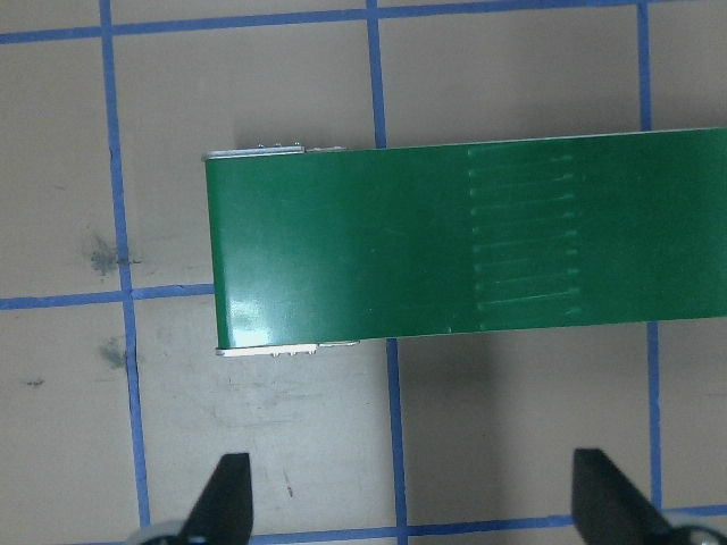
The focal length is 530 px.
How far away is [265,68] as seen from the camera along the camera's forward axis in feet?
1.561

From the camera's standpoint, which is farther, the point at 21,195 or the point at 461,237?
the point at 21,195

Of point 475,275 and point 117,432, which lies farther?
point 117,432

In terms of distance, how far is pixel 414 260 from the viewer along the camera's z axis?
414 millimetres

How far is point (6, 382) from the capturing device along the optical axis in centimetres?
48.5

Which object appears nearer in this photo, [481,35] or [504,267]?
[504,267]

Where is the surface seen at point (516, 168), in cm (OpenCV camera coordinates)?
(11.5, -7.9, 41.2)

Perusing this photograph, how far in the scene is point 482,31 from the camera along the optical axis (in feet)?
1.557

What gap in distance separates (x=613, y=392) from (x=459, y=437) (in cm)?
14.9

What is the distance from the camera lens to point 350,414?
48.7cm

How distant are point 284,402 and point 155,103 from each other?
29.8cm

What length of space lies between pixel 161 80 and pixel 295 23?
0.132 meters

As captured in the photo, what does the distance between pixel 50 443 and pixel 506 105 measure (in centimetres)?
52.5

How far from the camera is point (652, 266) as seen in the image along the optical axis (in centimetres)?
41.6

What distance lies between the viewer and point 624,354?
0.485 m

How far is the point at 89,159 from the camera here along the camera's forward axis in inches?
18.83

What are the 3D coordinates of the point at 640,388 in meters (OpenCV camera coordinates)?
(0.250, 0.111, 0.486)

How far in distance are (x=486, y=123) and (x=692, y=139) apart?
0.165 metres

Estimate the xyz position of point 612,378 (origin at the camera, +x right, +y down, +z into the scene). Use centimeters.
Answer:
(22.5, 10.1, 48.6)

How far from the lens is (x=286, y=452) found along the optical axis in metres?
0.488

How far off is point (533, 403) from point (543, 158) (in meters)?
0.225
